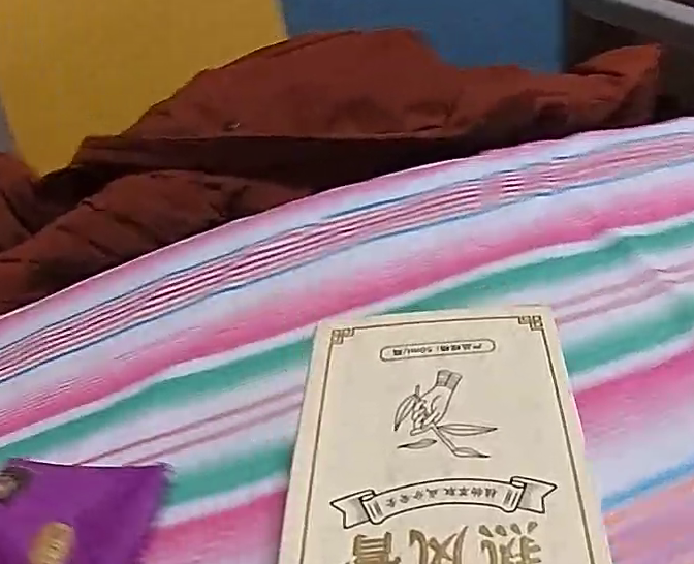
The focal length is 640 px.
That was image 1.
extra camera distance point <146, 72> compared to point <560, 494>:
663 mm
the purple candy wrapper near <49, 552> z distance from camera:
132 mm
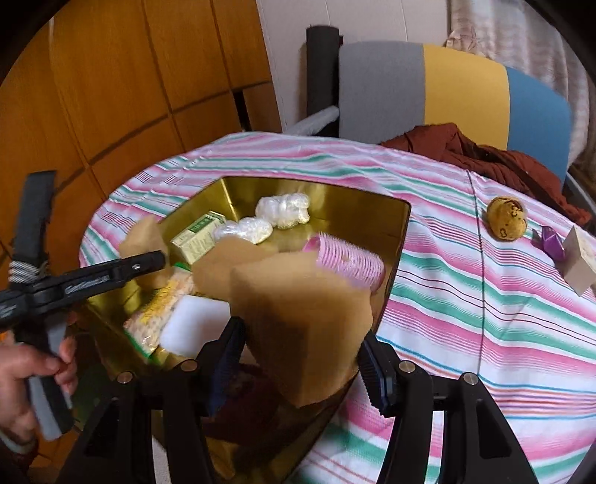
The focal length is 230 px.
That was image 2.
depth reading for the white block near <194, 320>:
174 mm
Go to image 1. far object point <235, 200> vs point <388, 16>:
Point <388, 16>
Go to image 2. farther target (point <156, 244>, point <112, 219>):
Point <112, 219>
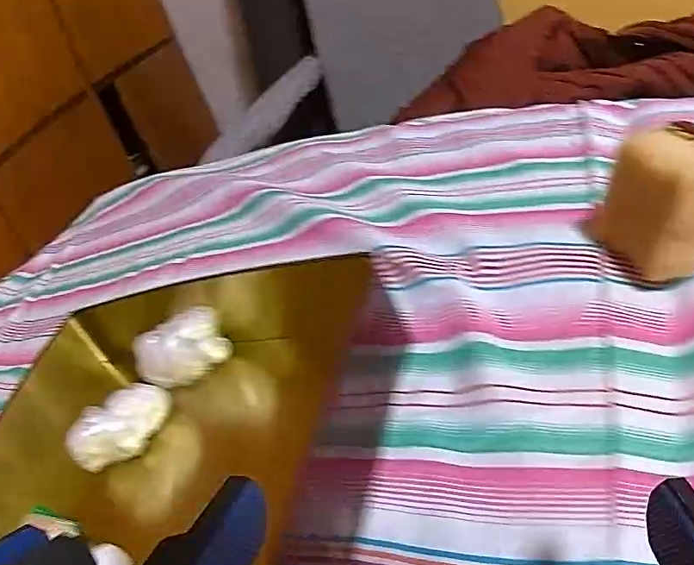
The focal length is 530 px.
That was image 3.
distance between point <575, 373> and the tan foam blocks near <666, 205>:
88 mm
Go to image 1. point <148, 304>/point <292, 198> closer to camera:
Point <148, 304>
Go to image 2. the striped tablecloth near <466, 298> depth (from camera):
168 mm
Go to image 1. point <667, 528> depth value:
126 mm
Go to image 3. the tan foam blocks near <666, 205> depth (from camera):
206 mm
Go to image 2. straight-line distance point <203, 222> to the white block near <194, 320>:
140 mm
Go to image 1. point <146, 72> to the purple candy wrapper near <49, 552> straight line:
720 mm
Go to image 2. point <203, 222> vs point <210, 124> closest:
Point <203, 222>
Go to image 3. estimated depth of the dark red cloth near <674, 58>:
446 mm
